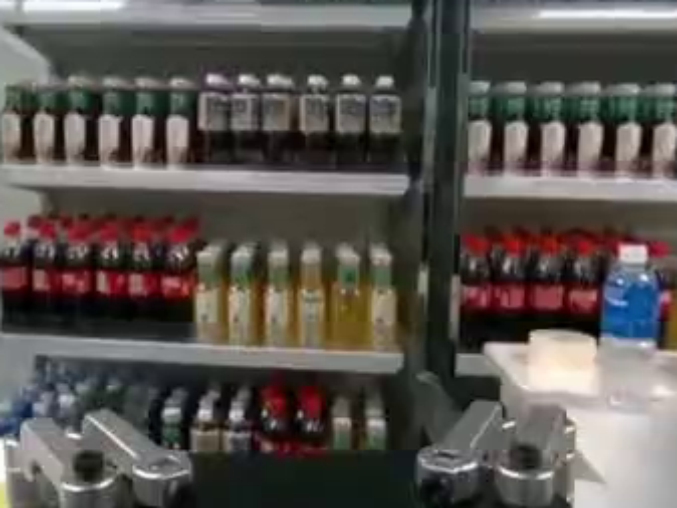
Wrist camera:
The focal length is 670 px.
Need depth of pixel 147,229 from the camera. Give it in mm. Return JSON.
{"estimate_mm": 1443}
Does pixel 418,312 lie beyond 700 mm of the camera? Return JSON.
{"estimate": true}
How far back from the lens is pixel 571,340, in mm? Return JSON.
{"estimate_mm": 1090}
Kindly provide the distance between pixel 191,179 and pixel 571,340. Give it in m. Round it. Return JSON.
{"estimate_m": 0.77}
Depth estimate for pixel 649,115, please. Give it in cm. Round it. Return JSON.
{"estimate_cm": 140}
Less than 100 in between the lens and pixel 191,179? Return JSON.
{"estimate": true}
